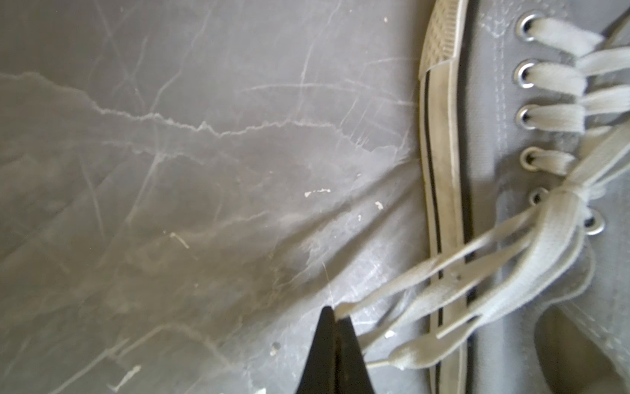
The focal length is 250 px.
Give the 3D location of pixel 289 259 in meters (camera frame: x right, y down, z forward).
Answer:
(-0.011, 0.026, 0.117)

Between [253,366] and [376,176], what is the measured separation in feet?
0.321

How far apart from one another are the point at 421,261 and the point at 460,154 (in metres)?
0.055

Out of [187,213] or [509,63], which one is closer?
[509,63]

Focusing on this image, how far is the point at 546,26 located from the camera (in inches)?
3.14

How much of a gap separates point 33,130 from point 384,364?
6.82 inches

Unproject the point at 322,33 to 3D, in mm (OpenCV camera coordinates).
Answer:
(3, -69, 109)

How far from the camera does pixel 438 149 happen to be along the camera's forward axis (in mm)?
105

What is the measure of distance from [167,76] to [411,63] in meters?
0.108

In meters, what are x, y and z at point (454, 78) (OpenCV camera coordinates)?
(0.055, -0.044, 0.093)

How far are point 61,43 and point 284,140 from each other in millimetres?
89

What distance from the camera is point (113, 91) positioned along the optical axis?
0.332 feet

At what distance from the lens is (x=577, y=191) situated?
81 mm

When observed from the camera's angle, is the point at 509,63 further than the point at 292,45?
No

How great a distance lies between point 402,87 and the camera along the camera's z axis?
0.380 feet

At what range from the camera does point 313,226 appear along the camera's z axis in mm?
117

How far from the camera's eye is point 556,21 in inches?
3.11

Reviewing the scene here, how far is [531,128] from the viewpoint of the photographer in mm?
88

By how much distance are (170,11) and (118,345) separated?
0.420 ft

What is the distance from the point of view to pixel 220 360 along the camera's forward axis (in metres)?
0.117
